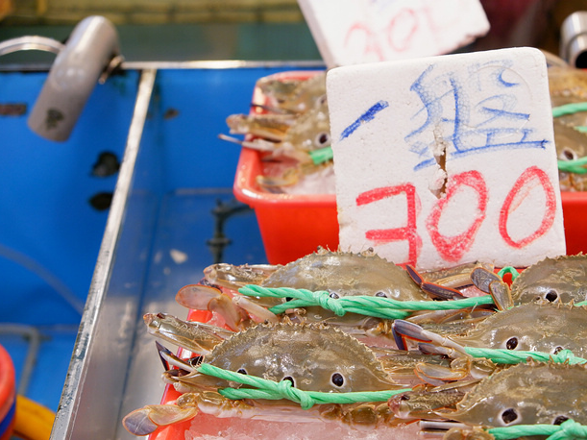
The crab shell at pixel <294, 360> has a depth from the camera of 0.65 meters.
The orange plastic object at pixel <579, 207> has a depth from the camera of 0.80 meters.
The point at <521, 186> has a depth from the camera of 0.74 meters.
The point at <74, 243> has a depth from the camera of 1.06 meters.
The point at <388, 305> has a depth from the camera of 0.69 meters.
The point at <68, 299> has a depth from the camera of 1.06 meters.
